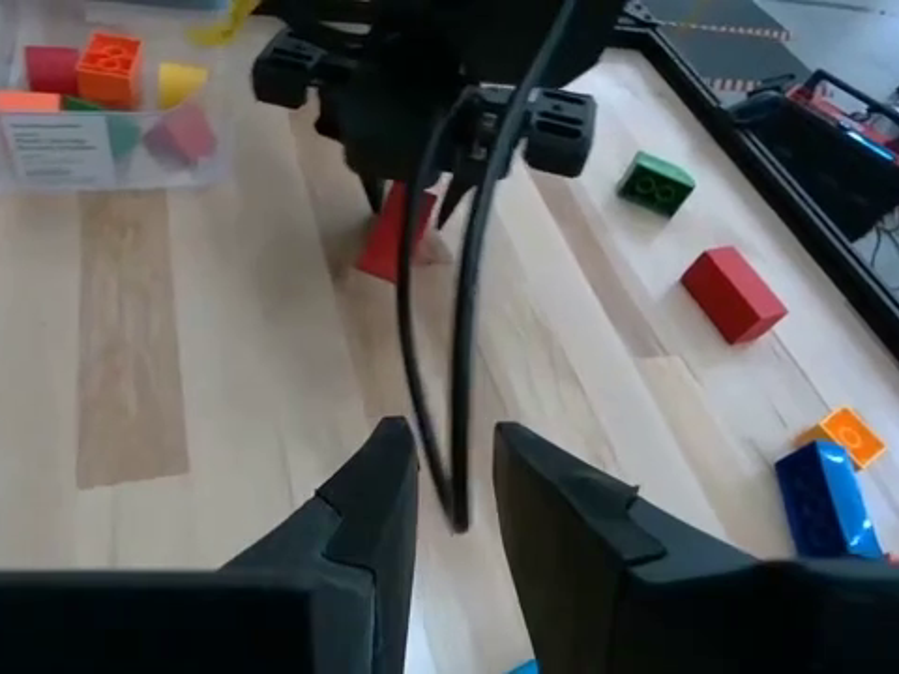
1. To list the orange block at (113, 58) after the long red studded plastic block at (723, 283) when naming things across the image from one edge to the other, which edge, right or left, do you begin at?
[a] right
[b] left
[a] right
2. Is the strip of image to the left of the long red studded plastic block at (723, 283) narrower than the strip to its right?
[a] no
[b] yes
[a] no
